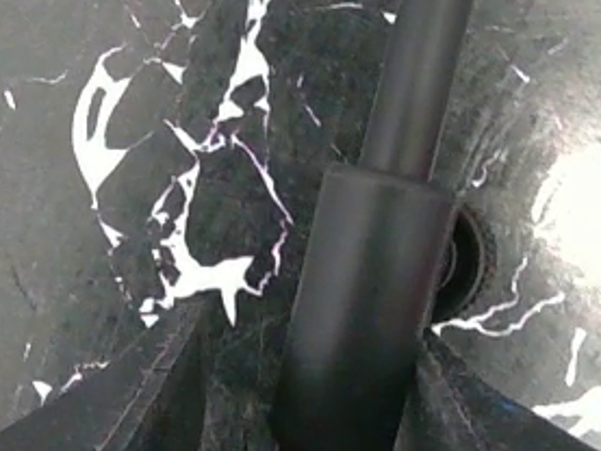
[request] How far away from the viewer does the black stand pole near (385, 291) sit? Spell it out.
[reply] twelve centimetres
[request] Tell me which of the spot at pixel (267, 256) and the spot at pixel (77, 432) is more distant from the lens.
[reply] the spot at pixel (267, 256)
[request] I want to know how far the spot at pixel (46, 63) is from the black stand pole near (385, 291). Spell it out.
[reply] nine centimetres
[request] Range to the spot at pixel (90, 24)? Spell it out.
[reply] seventeen centimetres
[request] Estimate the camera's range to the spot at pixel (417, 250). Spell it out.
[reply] twelve centimetres
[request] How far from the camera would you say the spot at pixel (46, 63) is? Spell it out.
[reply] eighteen centimetres
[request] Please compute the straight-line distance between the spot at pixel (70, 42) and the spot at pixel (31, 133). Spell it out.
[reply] two centimetres
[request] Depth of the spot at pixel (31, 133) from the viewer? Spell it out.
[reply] eighteen centimetres
